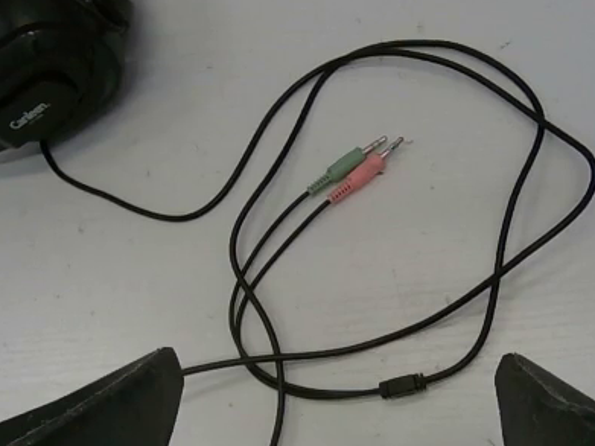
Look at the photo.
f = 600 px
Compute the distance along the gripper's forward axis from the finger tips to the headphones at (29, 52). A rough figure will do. Projected onto the approach axis, the distance from the fingertips to the headphones at (29, 52) comes to 19 centimetres.
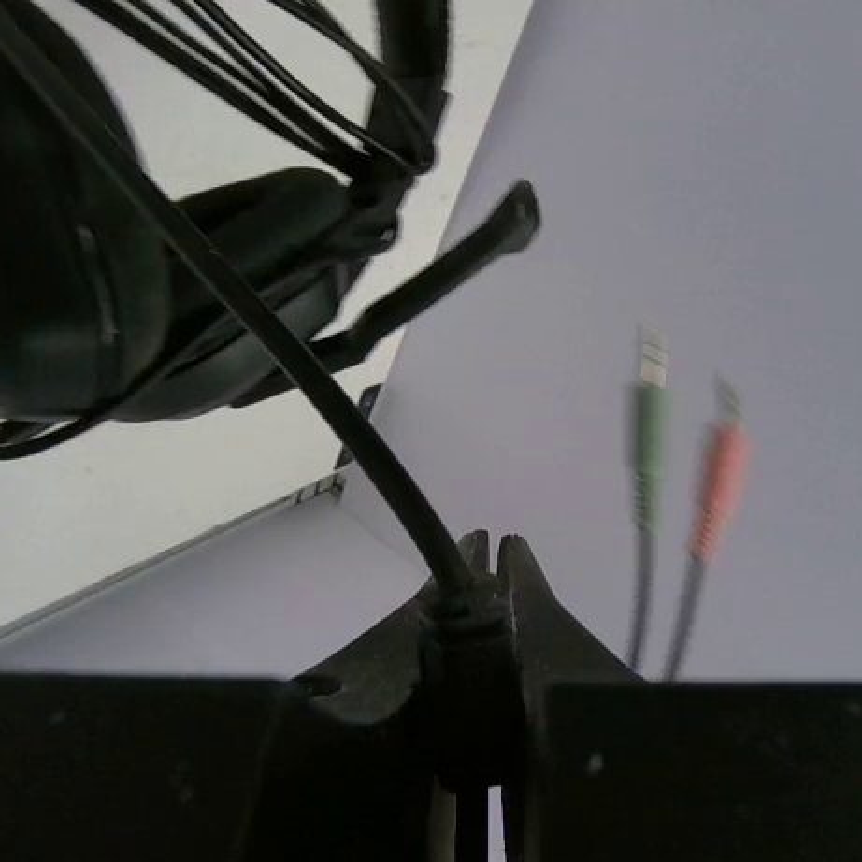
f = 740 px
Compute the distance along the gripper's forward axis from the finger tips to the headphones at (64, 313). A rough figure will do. Projected onto the approach axis, the distance from the fingertips to the headphones at (64, 313) comes to 4 centimetres.
